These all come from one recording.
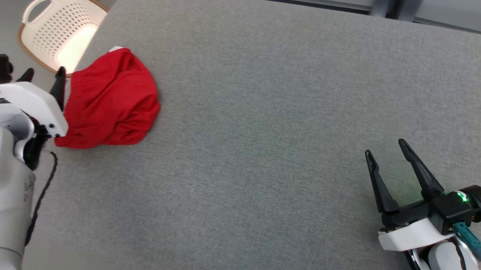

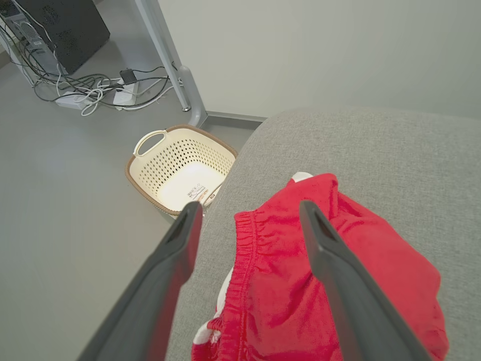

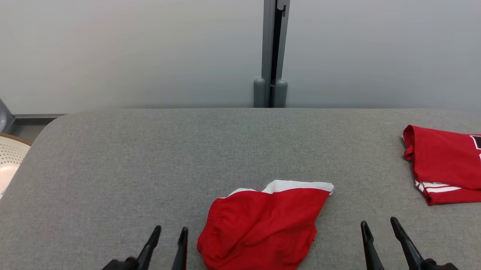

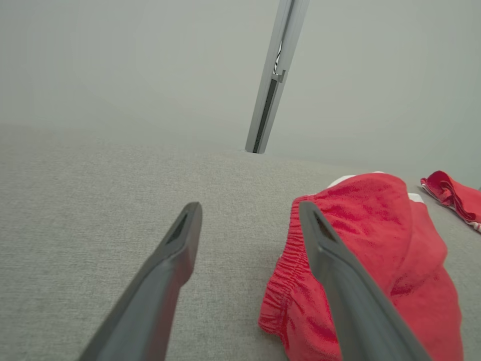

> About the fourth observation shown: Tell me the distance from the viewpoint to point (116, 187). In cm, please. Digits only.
29
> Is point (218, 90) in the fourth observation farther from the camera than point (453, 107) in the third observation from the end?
Yes
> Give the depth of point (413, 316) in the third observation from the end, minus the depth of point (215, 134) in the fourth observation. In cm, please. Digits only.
-66
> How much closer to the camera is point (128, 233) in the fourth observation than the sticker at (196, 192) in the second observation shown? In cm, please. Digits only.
52
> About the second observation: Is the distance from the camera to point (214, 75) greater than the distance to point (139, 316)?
Yes
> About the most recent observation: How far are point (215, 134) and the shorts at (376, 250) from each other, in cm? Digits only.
70
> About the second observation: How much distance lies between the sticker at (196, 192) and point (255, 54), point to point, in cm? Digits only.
42
